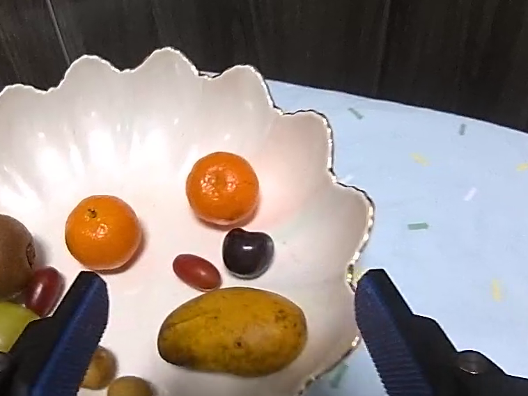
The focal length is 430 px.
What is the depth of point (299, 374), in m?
0.173
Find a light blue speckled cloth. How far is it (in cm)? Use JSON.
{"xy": [490, 239], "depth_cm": 25.7}
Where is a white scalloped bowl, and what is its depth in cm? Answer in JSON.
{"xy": [99, 128], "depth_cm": 30.8}
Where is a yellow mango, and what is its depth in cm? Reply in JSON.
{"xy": [233, 330], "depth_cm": 18.7}
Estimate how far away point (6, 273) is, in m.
0.219
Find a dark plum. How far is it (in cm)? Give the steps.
Location: (246, 252)
Endpoints: (222, 251), (273, 258)
Size in the image = sqrt((273 - 222)^2 + (258 - 251)^2) = 51 px
True size: about 2.9 cm
Depth = focal length * true size / size in the image = 430 * 2.9 / 51 = 24.5 cm
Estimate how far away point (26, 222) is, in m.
0.284
